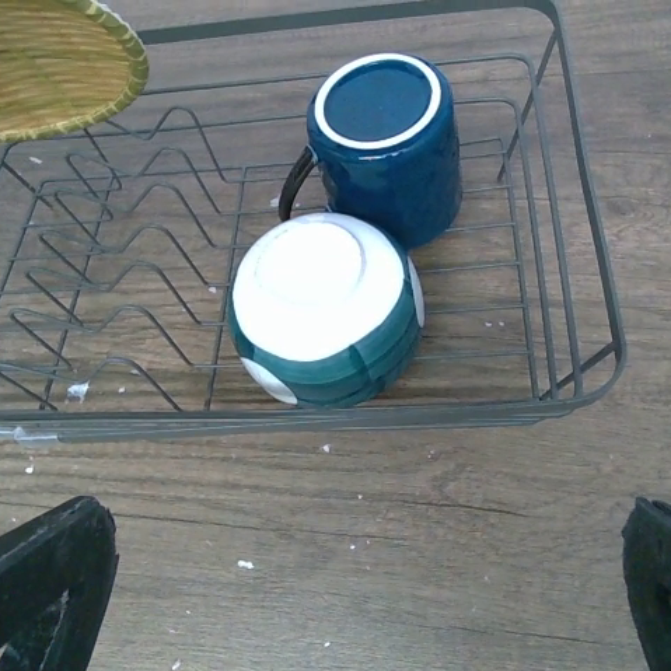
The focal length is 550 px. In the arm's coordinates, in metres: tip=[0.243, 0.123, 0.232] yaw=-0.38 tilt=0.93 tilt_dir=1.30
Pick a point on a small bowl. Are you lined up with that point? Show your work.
Small bowl: at (324, 308)
Spot straight below the gripper: (426, 593)
Offset right in the image ≈ -0.040 m
Offset up in the image ≈ 0.125 m
Image right, in the arm's axes = (cos(yaw), sin(yaw)) = (cos(-0.38), sin(-0.38)) = (0.929, -0.371)
Image up, in the arm's axes = (-sin(yaw), cos(yaw)) = (0.371, 0.929)
Move = offset right × image right + offset up × image up = -0.040 × (0.929, -0.371) + 0.125 × (0.371, 0.929) = (0.009, 0.131) m
New position = tip + move = (0.243, 0.123) + (0.009, 0.131) = (0.252, 0.254) m
Length of the move = √(0.009² + 0.131²) = 0.131 m
Lined up (within 0.02 m)? 0.131 ≥ 0.02, so no
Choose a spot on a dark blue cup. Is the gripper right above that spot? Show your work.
Dark blue cup: at (383, 142)
Spot straight below the gripper: (426, 593)
Offset right in the image ≈ -0.008 m
Offset up in the image ≈ 0.211 m
Image right, in the arm's axes = (cos(yaw), sin(yaw)) = (cos(-0.38), sin(-0.38)) = (0.929, -0.371)
Image up, in the arm's axes = (-sin(yaw), cos(yaw)) = (0.371, 0.929)
Move = offset right × image right + offset up × image up = -0.008 × (0.929, -0.371) + 0.211 × (0.371, 0.929) = (0.071, 0.199) m
New position = tip + move = (0.243, 0.123) + (0.071, 0.199) = (0.314, 0.322) m
Length of the move = √(0.071² + 0.199²) = 0.211 m
Lined up (within 0.02 m)? 0.211 ≥ 0.02, so no
